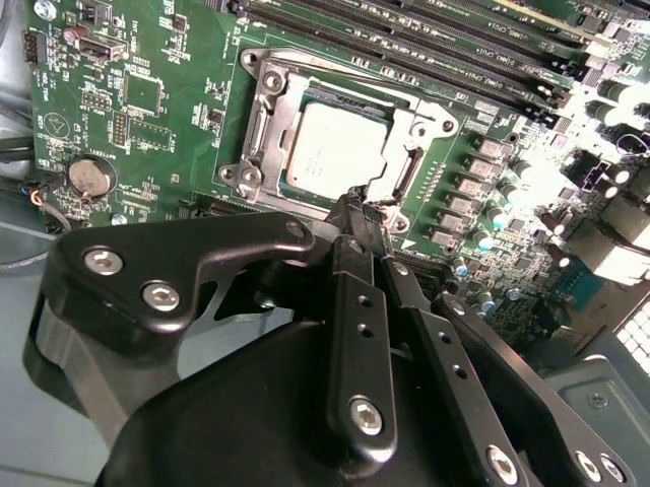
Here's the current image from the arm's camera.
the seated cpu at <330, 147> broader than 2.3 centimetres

yes

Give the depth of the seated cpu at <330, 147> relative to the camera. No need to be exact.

I'd say 7 inches.

